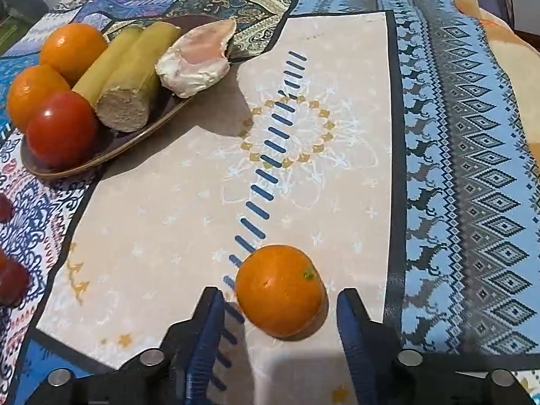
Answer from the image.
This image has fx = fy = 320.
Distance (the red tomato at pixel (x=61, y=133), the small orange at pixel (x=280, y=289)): 15.4 centimeters
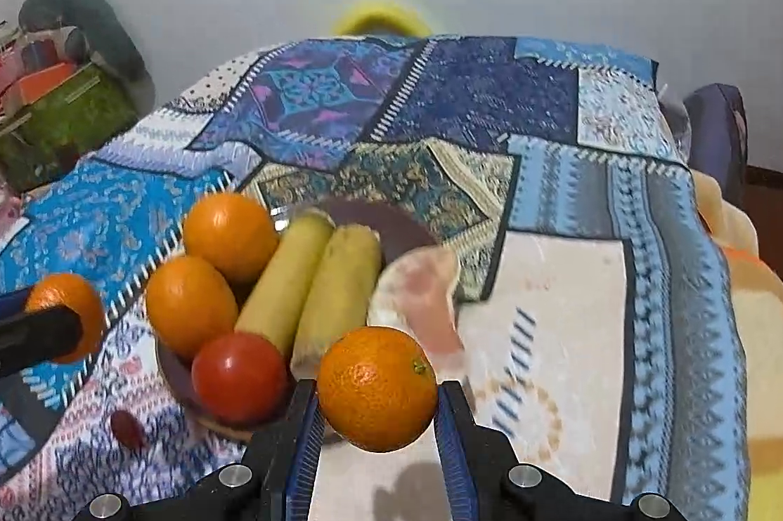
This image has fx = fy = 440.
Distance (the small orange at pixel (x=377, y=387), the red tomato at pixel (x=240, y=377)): 11.6 centimeters
